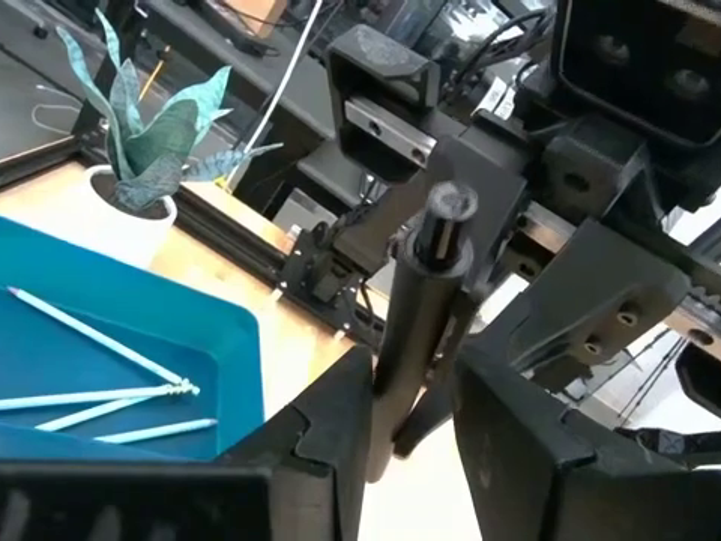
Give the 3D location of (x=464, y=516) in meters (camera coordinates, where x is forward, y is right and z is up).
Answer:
(0.590, 0.128, -0.301)

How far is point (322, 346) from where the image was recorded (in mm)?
667

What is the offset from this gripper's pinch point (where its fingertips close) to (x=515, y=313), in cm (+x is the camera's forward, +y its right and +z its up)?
(2.6, 3.3, 0.8)

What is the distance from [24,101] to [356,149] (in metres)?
2.585

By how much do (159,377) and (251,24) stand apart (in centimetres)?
85.6

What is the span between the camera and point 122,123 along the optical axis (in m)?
0.448

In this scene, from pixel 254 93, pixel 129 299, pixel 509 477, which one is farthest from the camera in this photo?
pixel 254 93

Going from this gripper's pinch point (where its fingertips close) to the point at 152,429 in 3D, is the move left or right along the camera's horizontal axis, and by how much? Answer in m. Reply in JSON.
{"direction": "left", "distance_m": 0.187}

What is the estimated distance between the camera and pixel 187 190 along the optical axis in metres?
0.719

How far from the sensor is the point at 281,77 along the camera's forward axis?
993mm

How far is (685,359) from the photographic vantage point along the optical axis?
16.0 centimetres

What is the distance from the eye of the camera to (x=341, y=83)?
17.4 cm

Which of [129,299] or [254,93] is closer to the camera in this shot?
[129,299]

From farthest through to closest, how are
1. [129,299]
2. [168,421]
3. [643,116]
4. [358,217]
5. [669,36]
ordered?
[358,217] → [129,299] → [168,421] → [643,116] → [669,36]

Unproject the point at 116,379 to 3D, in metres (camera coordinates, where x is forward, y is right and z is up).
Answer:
(0.427, -0.216, -0.096)

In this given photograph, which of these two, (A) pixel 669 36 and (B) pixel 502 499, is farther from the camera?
(A) pixel 669 36

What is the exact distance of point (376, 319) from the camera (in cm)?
77.3

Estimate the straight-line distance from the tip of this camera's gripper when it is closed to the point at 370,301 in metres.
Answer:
0.710

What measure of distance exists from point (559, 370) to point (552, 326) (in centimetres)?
3.7

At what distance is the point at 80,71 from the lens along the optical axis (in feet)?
1.331

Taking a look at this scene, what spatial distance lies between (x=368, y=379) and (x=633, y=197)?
103 millimetres

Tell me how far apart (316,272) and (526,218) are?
54.2cm

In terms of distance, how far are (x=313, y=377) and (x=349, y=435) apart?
0.550 m

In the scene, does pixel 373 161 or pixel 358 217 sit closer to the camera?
pixel 373 161

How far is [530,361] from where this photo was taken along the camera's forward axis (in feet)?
0.439

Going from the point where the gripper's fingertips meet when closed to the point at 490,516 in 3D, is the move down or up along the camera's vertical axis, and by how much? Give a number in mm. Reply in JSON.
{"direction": "down", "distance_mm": 19}

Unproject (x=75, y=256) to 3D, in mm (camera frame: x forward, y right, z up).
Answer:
(426, -251, 13)
